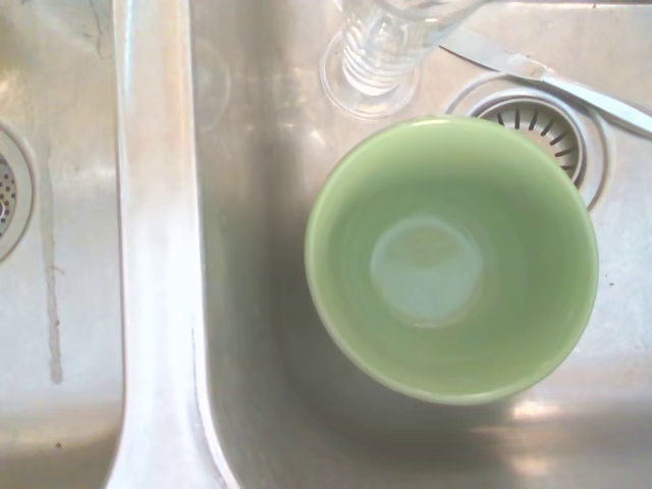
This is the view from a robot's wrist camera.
What's the length of the vector from the green bowl at 448,255 to the divider at 154,255, in centimetres? Digits only.
23.4
Order the divider at 154,255 and the green bowl at 448,255 by distance to the camera: which is closest?
divider
Find the distance between point 364,309 and the camera. [centimetres] Digits only.
37.5
